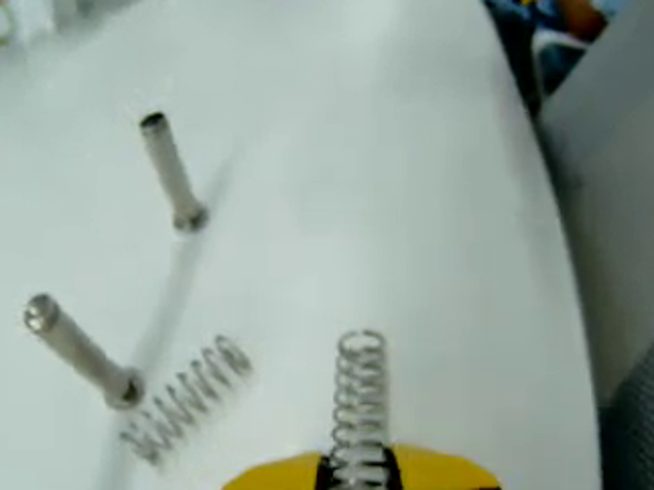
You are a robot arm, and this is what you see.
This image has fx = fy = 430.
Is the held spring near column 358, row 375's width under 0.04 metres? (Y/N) Y.
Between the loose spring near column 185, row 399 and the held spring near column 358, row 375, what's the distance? 0.063 metres.
